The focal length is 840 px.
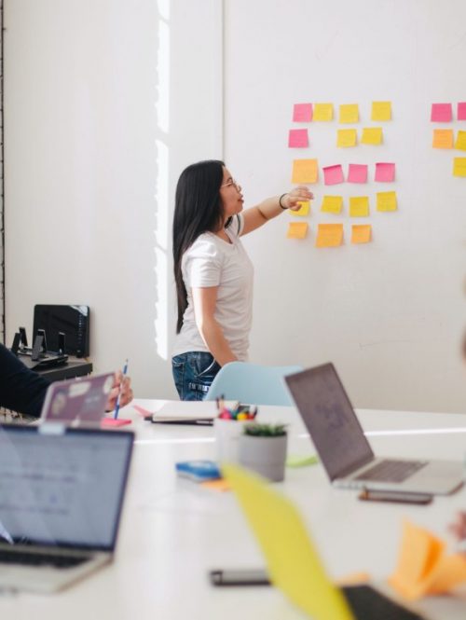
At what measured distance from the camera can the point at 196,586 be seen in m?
1.10

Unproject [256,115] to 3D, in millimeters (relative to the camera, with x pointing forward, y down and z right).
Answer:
(3734, -869, 106)

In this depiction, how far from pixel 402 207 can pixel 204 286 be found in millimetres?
982

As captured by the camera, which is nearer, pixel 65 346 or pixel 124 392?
pixel 124 392

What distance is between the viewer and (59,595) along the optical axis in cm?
106

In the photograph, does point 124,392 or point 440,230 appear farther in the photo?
point 440,230

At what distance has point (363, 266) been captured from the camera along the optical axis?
362cm

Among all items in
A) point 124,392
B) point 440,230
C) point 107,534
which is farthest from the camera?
point 440,230

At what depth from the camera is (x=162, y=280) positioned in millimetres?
3889

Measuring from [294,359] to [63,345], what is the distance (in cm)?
110

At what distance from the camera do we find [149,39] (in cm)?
385

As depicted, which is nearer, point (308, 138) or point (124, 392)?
point (124, 392)

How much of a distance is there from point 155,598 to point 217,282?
218 cm

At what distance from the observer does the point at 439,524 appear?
4.43 feet

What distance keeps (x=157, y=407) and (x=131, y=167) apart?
175 cm

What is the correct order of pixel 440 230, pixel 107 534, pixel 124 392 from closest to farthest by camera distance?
pixel 107 534, pixel 124 392, pixel 440 230

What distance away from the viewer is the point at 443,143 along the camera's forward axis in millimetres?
3486

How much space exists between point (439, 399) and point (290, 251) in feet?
2.98

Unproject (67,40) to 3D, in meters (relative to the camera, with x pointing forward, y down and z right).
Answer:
(3.98, -1.28, -0.79)

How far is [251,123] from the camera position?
147 inches

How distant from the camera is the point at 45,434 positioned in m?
1.14

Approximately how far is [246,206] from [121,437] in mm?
2711

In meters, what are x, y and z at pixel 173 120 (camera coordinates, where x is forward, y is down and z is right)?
(3.84, -0.87, -0.27)
